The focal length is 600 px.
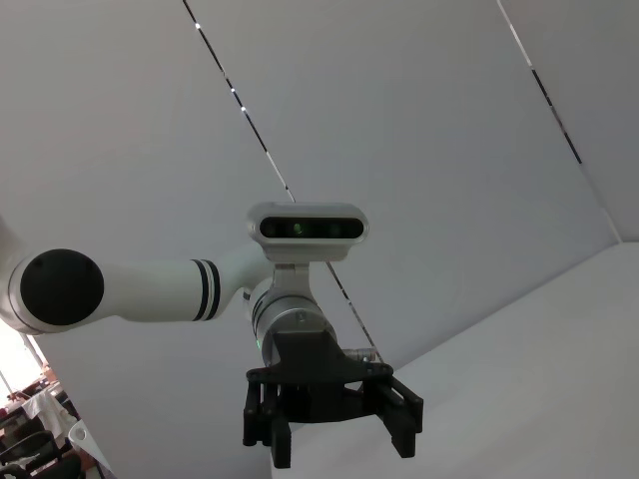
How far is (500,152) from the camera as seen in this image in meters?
0.906

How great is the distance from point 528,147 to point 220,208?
1.528ft

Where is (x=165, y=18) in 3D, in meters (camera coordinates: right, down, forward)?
(-0.223, -0.309, 0.845)

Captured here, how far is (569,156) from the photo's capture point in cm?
91.4

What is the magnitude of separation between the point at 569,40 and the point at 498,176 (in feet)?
0.682

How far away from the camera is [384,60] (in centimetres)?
88.5

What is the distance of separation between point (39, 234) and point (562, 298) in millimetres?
721

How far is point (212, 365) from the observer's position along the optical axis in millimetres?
884

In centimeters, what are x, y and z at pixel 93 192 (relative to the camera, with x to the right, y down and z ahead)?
(-32.5, -6.8, 84.9)

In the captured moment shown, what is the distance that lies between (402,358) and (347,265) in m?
0.164

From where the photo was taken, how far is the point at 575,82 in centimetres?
82.9

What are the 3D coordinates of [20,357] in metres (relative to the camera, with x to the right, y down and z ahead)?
(-2.095, 0.802, 4.184)

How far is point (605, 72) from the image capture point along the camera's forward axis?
76.3 cm

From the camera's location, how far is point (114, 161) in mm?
849

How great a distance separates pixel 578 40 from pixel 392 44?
0.250 metres

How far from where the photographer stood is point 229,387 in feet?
2.911

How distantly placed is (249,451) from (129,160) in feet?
1.492

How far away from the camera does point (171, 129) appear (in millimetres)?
853
